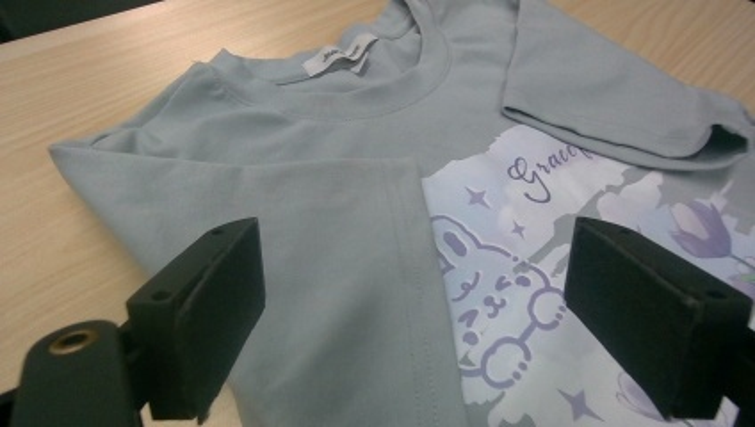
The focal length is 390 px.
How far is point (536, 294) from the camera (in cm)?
16.4
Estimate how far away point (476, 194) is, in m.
0.195
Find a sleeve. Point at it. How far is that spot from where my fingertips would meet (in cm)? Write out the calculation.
Where the fingertips would meet: at (412, 235), depth ≈ 11.2 cm
Sleeve: at (586, 93), depth ≈ 24.5 cm
Ahead = object depth - fingertip depth = 24.5 - 11.2 = 13.3 cm
Right of the fingertips ≈ 12.4 cm
Down from the fingertips ≈ -8.3 cm
Total distance = √(ahead² + right² + down²) = √(13.3² + 12.4² + (-8.3)²) = 20.0 cm
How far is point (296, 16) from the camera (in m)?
0.283
